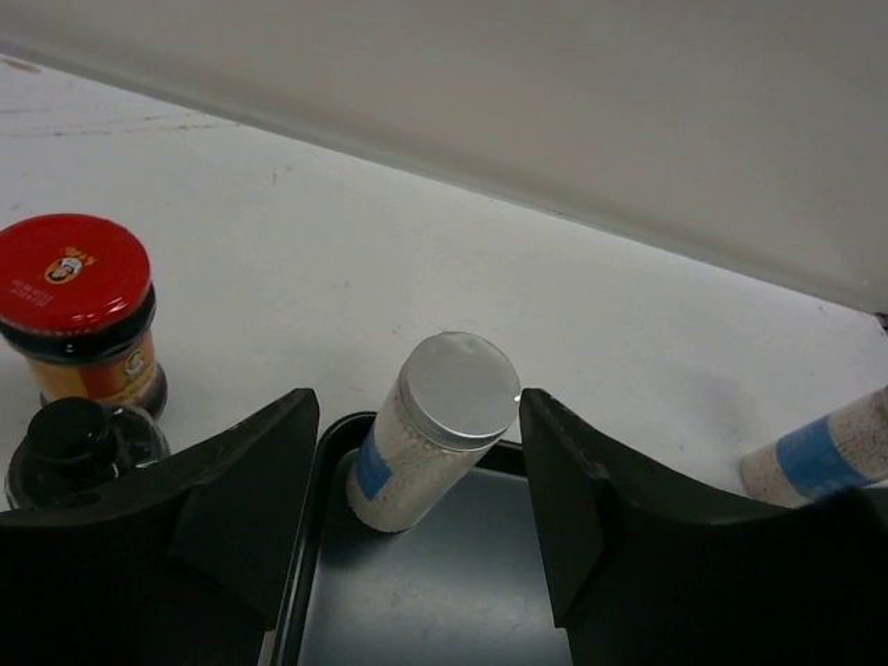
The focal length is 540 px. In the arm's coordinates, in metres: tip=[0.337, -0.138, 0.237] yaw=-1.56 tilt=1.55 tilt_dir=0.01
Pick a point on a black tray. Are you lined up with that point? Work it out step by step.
Black tray: at (446, 593)
Where the gripper would land if lowered vertically: (293, 591)
Gap right in the picture ~ 0.094 m
Gap up in the picture ~ 0.007 m
Picture right, in the arm's axes = (cos(yaw), sin(yaw)) = (cos(-1.56), sin(-1.56)) = (0.011, -1.000)
Picture up, in the arm's axes = (-sin(yaw), cos(yaw)) = (1.000, 0.011)
Move = gap right * picture right + gap up * picture up = 0.094 * (0.011, -1.000) + 0.007 * (1.000, 0.011) = (0.008, -0.094) m
Target = tip + move = (0.337, -0.138) + (0.008, -0.094) = (0.345, -0.232) m
Length of the move = sqrt(0.008**2 + (-0.094)**2) = 0.094 m
Lined up (within 0.02 m)? 0.094 >= 0.02, so no
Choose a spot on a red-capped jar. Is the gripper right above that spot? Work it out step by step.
Red-capped jar: at (78, 304)
Where the gripper would land if lowered vertically: (293, 591)
Gap right in the picture ~ -0.124 m
Gap up in the picture ~ 0.074 m
Picture right, in the arm's axes = (cos(yaw), sin(yaw)) = (cos(-1.56), sin(-1.56)) = (0.011, -1.000)
Picture up, in the arm's axes = (-sin(yaw), cos(yaw)) = (1.000, 0.011)
Move = gap right * picture right + gap up * picture up = -0.124 * (0.011, -1.000) + 0.074 * (1.000, 0.011) = (0.073, 0.125) m
Target = tip + move = (0.337, -0.138) + (0.073, 0.125) = (0.410, -0.013) m
Length of the move = sqrt(0.073**2 + 0.125**2) = 0.145 m
Lined up (within 0.02 m)? 0.145 >= 0.02, so no
